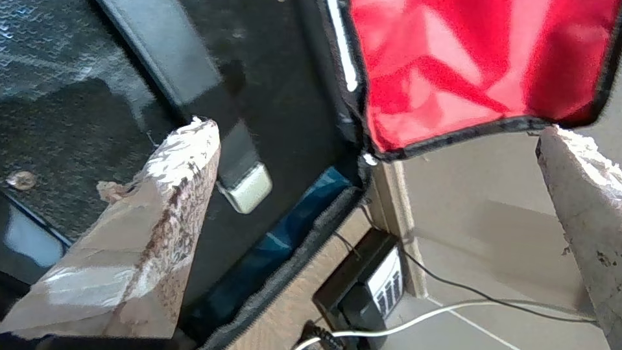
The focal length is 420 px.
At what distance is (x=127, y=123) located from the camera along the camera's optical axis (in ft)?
0.631

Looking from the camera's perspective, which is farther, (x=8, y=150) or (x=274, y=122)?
(x=274, y=122)

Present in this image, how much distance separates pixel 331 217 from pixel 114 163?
16.3 centimetres

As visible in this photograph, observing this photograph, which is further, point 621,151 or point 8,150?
point 621,151

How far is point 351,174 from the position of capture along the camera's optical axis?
32.7cm

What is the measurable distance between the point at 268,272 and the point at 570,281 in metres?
0.374

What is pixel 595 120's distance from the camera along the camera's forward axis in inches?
11.50

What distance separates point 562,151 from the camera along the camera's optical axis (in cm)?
10.2

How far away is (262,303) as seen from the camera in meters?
0.284

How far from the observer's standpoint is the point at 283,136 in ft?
0.900

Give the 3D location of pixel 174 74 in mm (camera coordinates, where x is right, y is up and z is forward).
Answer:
(-61, 46, 194)

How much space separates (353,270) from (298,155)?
403 millimetres

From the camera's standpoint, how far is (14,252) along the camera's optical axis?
7.11 inches

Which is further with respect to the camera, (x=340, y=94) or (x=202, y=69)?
(x=340, y=94)

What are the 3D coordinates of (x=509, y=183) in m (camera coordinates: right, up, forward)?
(0.207, -0.009, 0.420)

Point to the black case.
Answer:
(254, 60)

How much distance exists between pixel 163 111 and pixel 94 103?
0.030 meters

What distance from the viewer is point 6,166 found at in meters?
0.168
